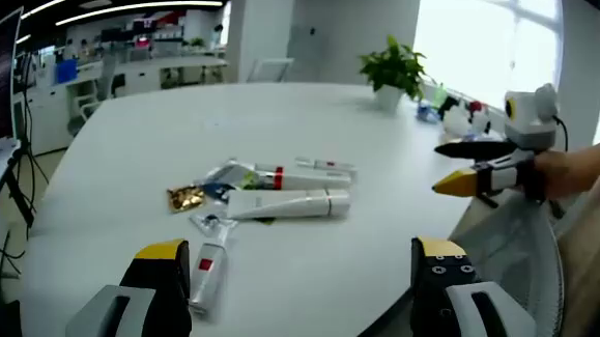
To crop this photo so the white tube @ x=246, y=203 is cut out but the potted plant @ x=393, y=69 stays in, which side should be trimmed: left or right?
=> left
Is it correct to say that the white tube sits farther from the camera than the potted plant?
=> no
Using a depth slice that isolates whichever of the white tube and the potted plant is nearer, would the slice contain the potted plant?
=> no
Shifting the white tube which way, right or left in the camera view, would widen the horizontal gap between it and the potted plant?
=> left
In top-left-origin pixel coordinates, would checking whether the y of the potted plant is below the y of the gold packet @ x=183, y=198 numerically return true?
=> yes
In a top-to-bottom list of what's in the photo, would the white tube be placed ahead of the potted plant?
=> no
